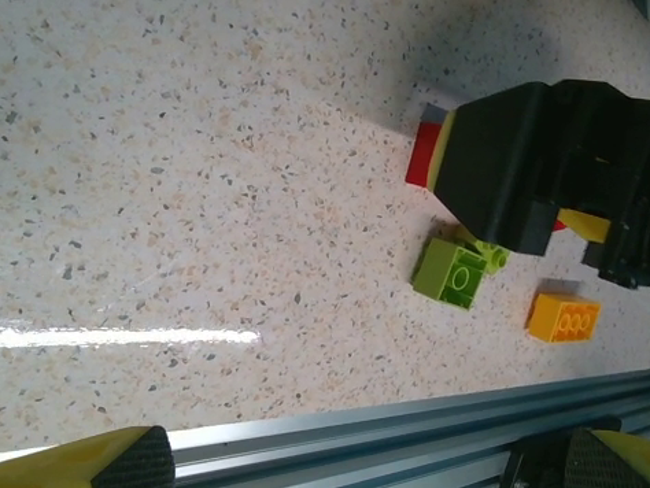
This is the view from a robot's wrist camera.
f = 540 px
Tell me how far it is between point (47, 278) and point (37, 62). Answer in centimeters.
7.1
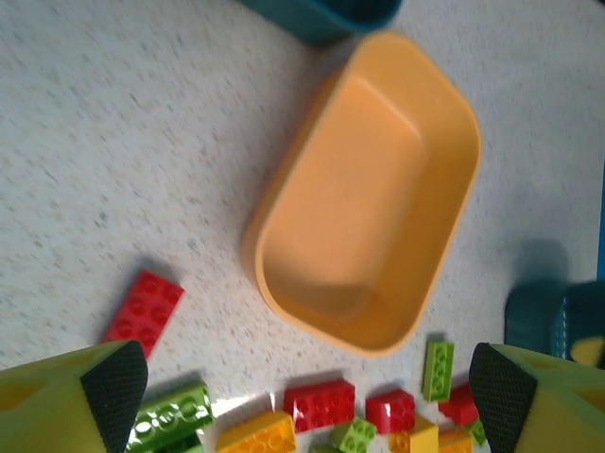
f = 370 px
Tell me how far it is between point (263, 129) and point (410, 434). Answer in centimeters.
32.1
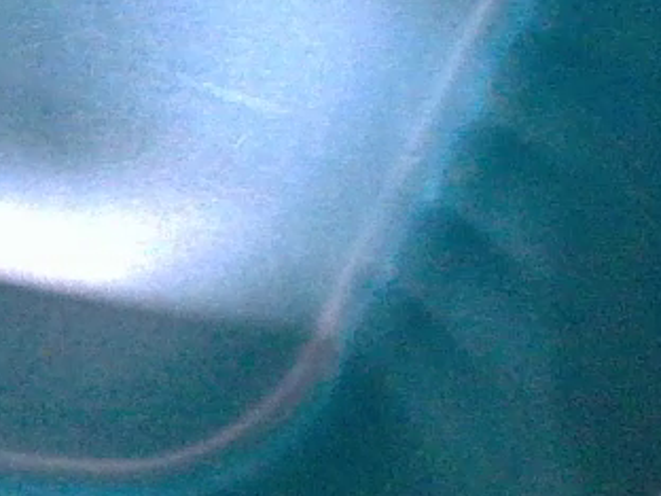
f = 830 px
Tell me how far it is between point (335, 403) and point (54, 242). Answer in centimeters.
5.4
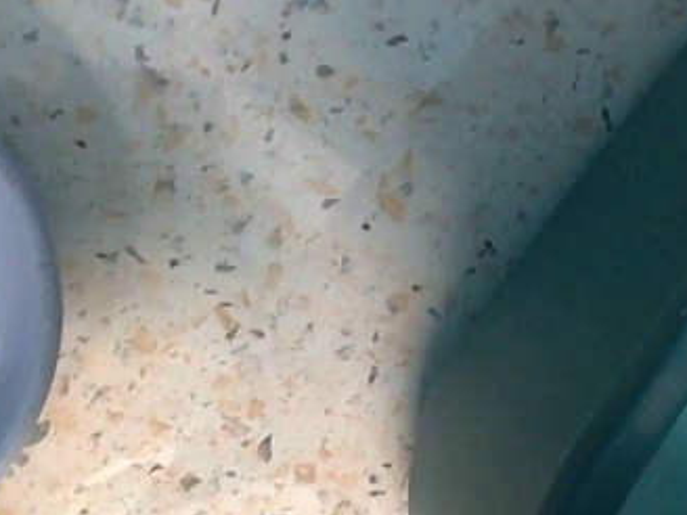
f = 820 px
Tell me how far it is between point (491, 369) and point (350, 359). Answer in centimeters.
2.5
